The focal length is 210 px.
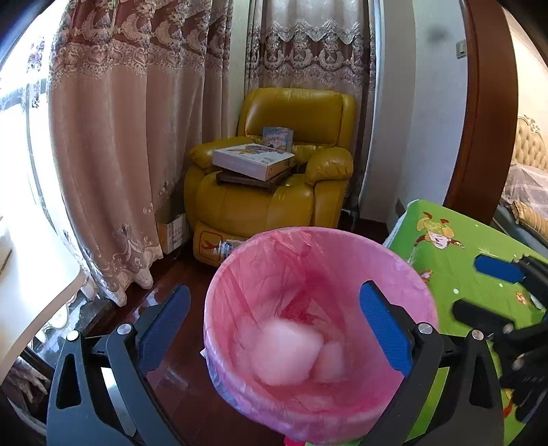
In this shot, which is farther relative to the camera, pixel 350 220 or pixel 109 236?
pixel 350 220

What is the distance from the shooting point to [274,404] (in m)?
0.101

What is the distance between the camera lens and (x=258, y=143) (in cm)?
131.9

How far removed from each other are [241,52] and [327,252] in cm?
177.9

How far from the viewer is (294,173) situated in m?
1.208

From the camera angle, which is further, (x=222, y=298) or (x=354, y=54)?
(x=354, y=54)

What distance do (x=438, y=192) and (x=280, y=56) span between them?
1587 millimetres

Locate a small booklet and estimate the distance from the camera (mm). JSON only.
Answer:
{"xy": [278, 137], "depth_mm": 1220}

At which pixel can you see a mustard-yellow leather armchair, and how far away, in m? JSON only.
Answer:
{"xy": [274, 191], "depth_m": 0.968}

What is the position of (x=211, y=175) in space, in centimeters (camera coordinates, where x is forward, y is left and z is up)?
(103.0, 33.1, 26.2)

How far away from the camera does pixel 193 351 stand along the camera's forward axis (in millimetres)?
746

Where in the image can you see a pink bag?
(318, 329)

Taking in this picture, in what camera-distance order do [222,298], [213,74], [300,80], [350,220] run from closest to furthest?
[222,298]
[213,74]
[300,80]
[350,220]

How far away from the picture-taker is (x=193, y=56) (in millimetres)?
883

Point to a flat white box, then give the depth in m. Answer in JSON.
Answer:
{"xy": [253, 161], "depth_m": 0.900}

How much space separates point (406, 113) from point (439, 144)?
22.92 inches

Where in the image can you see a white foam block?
(284, 353)

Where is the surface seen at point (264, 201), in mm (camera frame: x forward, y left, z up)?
(942, 51, 112)

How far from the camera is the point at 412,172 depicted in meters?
1.121

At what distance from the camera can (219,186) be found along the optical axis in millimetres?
1002

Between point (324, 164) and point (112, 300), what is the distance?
4.052 feet

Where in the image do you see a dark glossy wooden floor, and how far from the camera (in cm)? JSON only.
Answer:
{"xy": [181, 274], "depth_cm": 112.5}

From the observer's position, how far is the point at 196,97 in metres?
1.064
